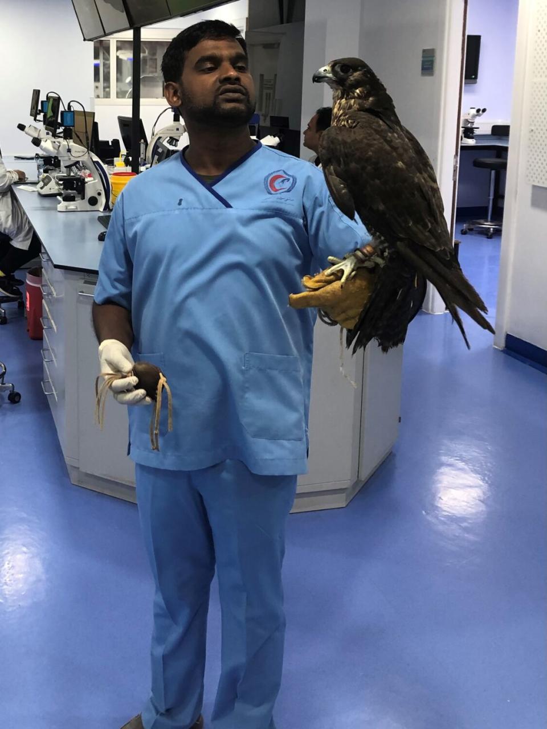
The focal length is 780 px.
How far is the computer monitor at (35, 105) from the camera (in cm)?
583.2
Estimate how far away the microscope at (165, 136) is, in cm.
409.4
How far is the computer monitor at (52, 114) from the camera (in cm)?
535.9
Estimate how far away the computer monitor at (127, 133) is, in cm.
534.0
